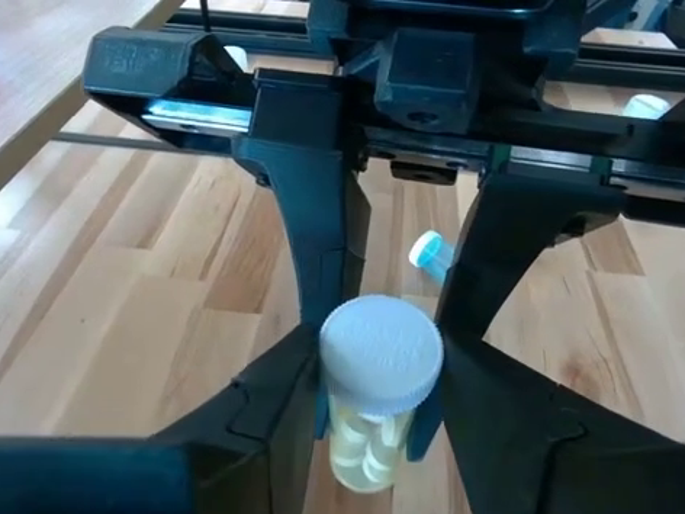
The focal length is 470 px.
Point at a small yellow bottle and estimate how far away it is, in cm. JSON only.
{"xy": [379, 334], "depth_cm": 9.8}
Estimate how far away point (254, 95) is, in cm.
13.4
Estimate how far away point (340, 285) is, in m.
0.131
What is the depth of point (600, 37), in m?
0.607
